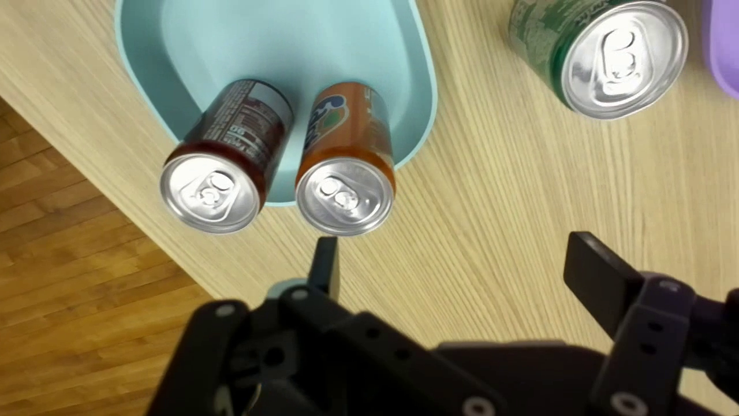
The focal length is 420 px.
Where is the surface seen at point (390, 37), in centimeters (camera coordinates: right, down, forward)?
(1.2, -11.3, 28.0)

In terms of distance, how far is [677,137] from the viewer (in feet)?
1.052

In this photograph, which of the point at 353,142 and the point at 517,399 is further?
the point at 353,142

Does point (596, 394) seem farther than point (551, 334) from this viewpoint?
No

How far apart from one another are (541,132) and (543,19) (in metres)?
0.106

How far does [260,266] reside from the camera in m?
0.401

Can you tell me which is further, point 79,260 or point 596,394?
point 79,260

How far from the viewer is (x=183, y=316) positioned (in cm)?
154.3

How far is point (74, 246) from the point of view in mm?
1349

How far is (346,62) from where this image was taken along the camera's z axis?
291 mm

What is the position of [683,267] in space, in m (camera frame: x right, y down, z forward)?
(0.290, 0.055, 0.396)

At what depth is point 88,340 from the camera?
1.640m

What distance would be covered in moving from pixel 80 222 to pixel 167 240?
1.148m

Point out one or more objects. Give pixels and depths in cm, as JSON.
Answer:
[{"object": "red can", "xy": [236, 141], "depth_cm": 22.7}, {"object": "orange can", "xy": [349, 151], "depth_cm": 21.9}, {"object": "blue plate", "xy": [260, 46], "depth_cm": 28.4}, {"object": "green can", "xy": [594, 57], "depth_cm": 19.2}]

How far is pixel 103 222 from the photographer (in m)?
1.283

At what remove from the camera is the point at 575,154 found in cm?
33.1

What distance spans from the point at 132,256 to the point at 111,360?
639mm

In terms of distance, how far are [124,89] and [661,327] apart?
337mm
